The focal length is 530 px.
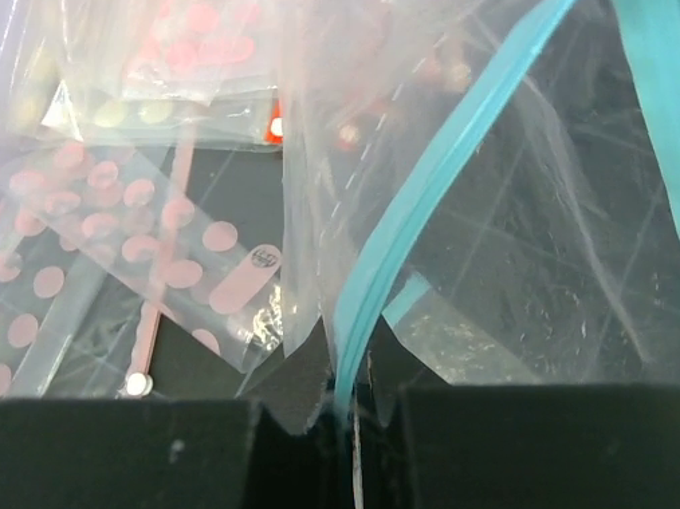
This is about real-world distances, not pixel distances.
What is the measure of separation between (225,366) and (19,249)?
197mm

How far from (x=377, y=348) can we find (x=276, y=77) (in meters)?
0.364

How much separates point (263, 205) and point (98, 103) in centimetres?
16.5

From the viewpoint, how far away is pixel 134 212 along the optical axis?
41.3 centimetres

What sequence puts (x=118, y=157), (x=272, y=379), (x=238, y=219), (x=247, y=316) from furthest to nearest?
(x=118, y=157)
(x=238, y=219)
(x=247, y=316)
(x=272, y=379)

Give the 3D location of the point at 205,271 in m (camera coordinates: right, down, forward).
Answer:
(-0.097, 0.012, 0.388)

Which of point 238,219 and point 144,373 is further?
point 238,219

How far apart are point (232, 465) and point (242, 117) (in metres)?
0.413

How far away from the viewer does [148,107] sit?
1.435 ft

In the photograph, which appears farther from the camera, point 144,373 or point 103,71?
point 103,71

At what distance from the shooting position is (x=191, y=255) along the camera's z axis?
0.394m

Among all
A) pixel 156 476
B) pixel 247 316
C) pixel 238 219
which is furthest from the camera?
pixel 238 219

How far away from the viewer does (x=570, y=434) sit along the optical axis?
32 millimetres

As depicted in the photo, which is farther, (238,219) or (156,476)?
(238,219)

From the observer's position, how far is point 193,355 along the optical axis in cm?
38.5

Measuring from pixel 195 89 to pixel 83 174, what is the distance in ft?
0.370

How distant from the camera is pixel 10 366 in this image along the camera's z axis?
0.397 metres

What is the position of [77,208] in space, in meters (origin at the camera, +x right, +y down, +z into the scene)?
(-0.204, -0.036, 0.418)

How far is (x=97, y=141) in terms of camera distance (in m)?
0.440

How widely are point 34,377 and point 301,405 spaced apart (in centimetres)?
38.5

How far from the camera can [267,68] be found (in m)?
0.431

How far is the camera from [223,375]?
37.9 cm

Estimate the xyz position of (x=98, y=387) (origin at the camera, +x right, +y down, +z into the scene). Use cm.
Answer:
(-17.4, 9.6, 38.6)
